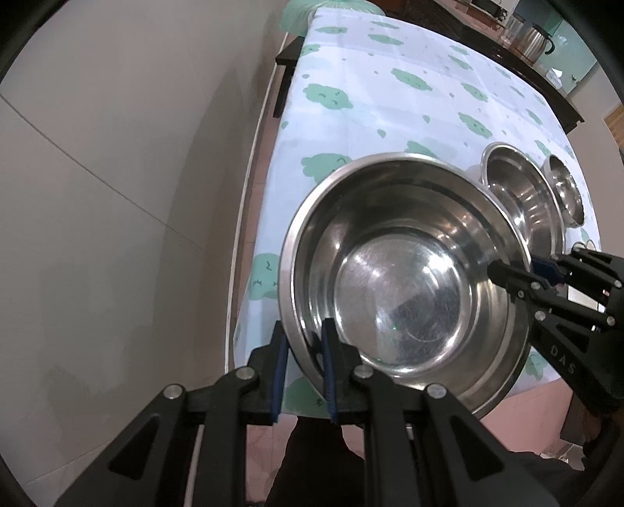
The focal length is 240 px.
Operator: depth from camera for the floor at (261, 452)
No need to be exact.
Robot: Approximately 0.85 metres.
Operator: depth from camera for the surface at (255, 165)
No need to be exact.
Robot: Approximately 1.03 metres.
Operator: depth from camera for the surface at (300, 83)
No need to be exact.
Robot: Approximately 0.26 metres.
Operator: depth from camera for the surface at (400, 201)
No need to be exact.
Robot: Approximately 0.17 metres.
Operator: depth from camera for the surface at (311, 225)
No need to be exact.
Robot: Approximately 0.13 metres.
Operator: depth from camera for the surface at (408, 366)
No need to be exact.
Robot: Approximately 0.16 metres.
